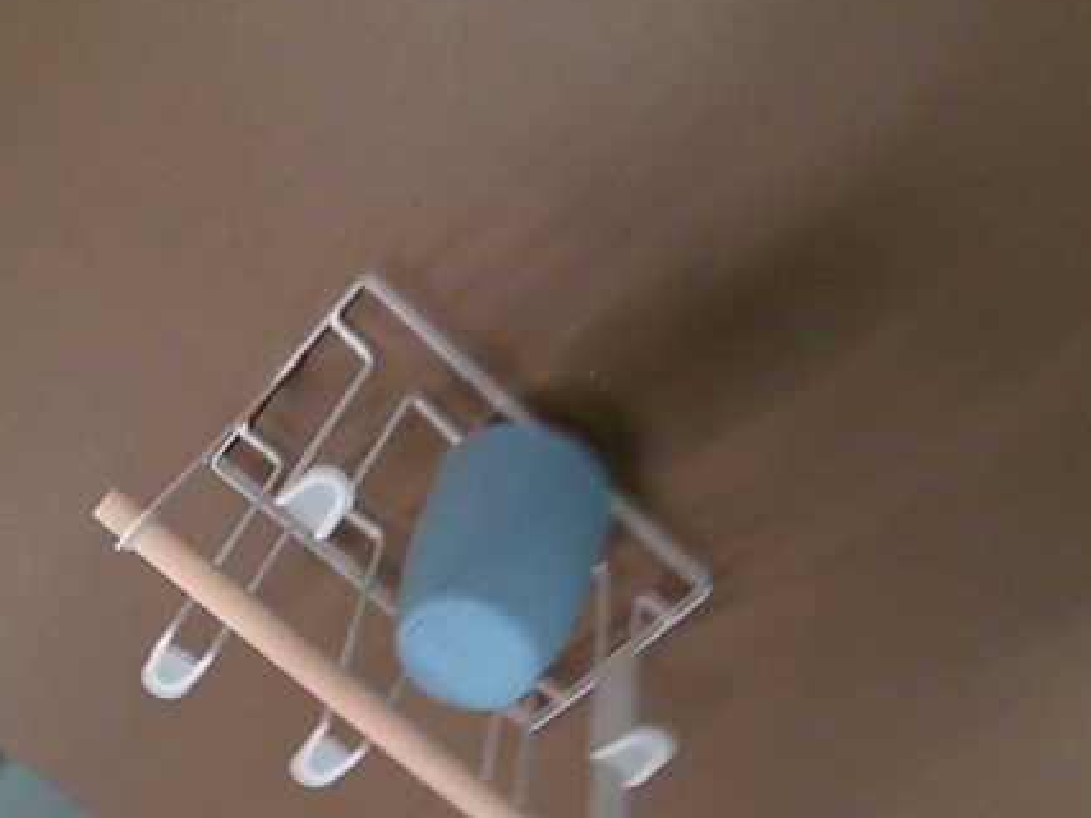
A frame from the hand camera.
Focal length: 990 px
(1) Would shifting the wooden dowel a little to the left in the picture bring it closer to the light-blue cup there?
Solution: no
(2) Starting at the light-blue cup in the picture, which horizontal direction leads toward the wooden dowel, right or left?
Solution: left
